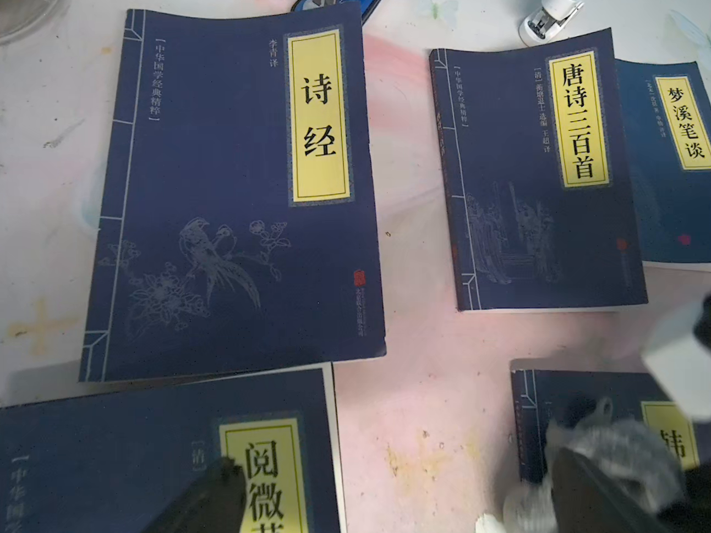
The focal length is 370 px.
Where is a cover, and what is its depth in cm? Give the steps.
Position in the image: (239, 260)
Edge pixels: (103, 196), (372, 187)
Size in the image = √((372 − 103)² + (196 − 187)²) = 269 px
Real size ≈ 12.5 cm
Depth = focal length × real size ÷ size in the image = 370 × 12.5 ÷ 269 = 17.2 cm
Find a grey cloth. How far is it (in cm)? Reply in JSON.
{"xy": [631, 455], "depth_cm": 16.8}
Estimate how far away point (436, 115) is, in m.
0.257
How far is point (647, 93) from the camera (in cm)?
31.9
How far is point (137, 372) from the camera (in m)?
0.155
